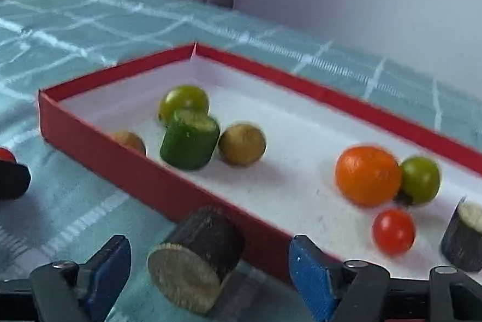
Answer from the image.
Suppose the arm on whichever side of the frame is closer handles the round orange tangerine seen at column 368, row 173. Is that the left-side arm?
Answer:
no
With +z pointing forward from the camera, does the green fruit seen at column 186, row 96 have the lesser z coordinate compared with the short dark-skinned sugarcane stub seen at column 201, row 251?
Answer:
no
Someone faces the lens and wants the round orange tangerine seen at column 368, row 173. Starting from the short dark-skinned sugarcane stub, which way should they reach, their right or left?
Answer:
left
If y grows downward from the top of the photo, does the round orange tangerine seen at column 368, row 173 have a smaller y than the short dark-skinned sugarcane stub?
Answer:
yes
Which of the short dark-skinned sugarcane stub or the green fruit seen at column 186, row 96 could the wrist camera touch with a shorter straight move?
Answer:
the short dark-skinned sugarcane stub
